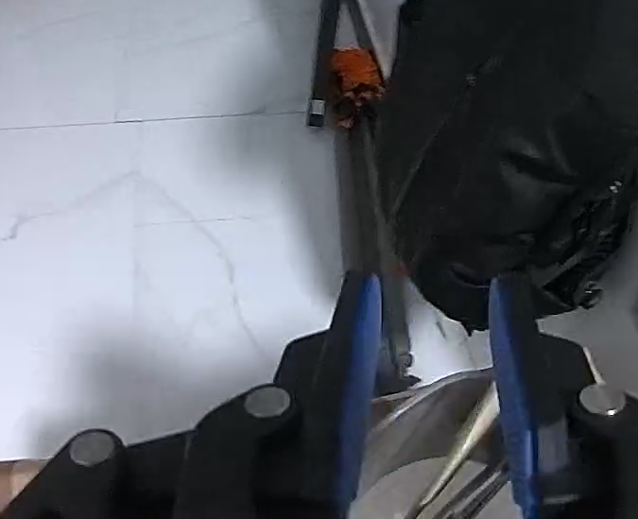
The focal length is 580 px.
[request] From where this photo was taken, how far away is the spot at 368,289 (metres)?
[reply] Looks like 0.114 m.
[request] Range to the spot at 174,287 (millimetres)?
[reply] Around 893 mm.
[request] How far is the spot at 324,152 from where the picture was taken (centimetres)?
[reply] 107.7 cm or so.
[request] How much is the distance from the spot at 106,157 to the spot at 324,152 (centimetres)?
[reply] ~41.4 cm
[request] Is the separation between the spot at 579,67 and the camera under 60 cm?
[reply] yep
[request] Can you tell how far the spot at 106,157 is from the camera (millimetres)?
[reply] Roughly 1022 mm from the viewpoint.
